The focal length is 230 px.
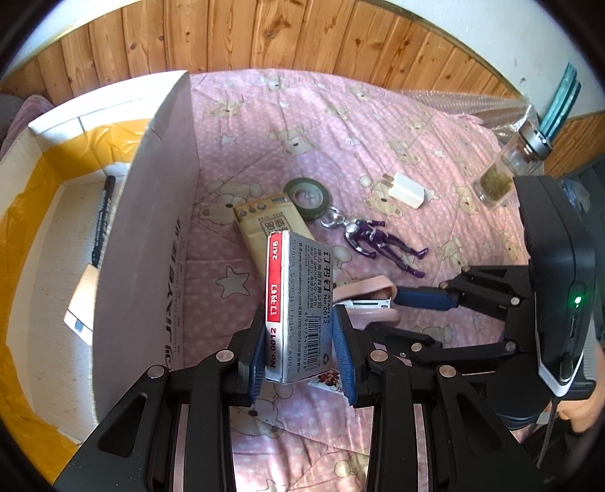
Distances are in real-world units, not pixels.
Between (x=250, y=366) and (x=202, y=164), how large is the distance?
23.4cm

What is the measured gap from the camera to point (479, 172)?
1.211ft

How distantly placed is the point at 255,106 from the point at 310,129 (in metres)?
0.098

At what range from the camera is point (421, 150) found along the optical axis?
34.0 cm

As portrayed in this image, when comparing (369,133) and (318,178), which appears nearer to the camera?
(318,178)

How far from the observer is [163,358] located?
117 mm

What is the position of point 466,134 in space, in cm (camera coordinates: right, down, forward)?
(44.5, -31.0, 44.4)

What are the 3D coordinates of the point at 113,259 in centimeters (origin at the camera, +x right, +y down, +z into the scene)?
(-8.0, 0.4, 7.7)

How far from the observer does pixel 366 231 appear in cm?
22.0

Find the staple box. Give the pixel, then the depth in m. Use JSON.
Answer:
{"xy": [298, 302], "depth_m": 0.101}

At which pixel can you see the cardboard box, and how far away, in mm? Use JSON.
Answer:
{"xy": [148, 242], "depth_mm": 112}

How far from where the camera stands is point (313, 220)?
0.756ft

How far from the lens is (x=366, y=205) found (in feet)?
0.830

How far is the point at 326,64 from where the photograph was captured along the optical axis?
38.5 cm

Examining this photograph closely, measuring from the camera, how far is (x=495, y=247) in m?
0.275

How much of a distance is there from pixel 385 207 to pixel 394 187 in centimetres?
2.9

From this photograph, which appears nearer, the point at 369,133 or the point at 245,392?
the point at 245,392

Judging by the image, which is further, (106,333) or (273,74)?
(273,74)

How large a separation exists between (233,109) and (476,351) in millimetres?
391
